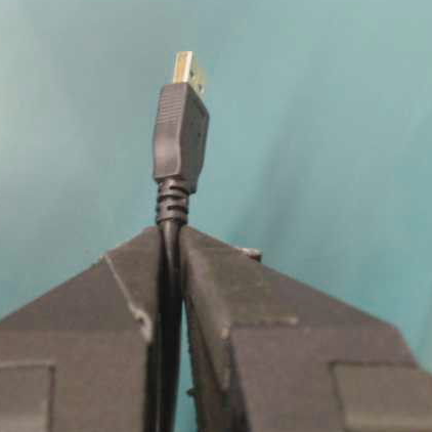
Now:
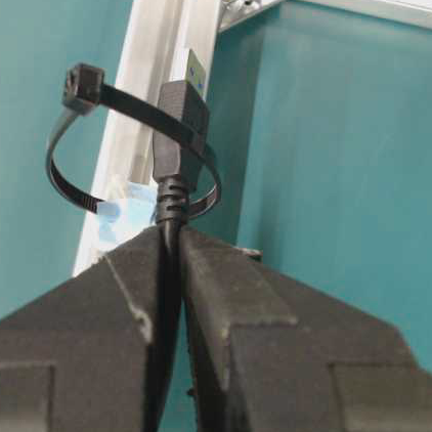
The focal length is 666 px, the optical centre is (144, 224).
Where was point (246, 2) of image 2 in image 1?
out of view
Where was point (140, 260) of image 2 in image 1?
on the gripper
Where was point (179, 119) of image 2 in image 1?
moved
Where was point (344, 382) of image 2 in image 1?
on the gripper
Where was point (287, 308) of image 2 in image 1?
on the gripper
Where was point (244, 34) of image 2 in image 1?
out of view
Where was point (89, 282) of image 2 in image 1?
on the gripper
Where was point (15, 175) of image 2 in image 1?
hidden
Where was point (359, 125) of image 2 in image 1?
out of view
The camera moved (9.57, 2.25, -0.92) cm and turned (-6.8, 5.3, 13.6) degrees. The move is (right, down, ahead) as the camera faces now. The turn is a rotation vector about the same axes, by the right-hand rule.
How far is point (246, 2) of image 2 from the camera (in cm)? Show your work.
Same point in image 1: out of view, so can't triangulate
Depth ~ 25.0 cm
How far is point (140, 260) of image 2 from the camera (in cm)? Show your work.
Same point in image 1: it moves with the camera, so can't triangulate
Depth ~ 11.7 cm
